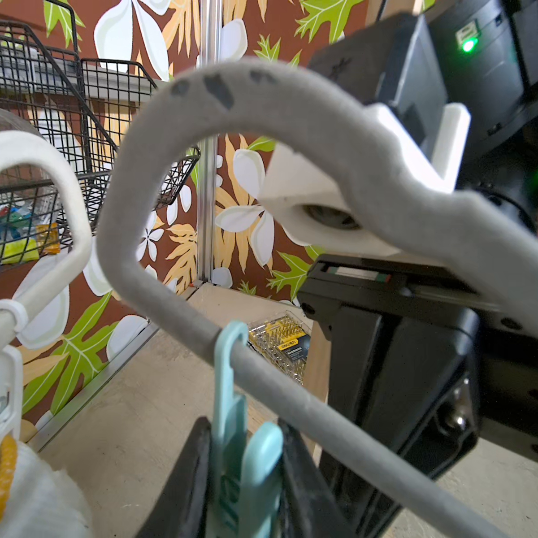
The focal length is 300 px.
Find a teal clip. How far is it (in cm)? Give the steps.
Position in the image: (245, 479)
Endpoints: (212, 429), (281, 432)
Size in the image = √((281 - 212)² + (432 - 429)²) = 69 px
Actual size ≈ 1.8 cm
Depth = focal length × actual size / size in the image = 300 × 1.8 / 69 = 7.8 cm
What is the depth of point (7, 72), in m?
0.256
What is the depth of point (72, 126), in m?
0.344
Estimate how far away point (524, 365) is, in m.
0.100
